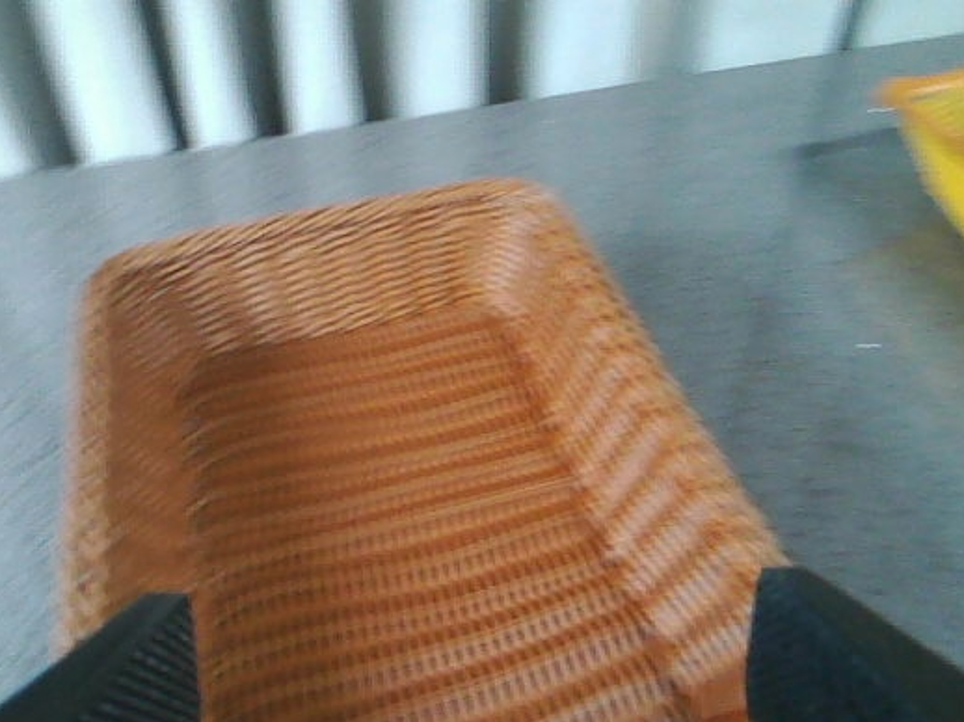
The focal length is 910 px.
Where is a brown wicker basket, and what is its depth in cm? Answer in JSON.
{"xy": [386, 427], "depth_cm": 44.2}
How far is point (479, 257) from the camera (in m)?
0.503
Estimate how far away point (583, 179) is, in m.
0.623
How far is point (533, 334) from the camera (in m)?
0.469
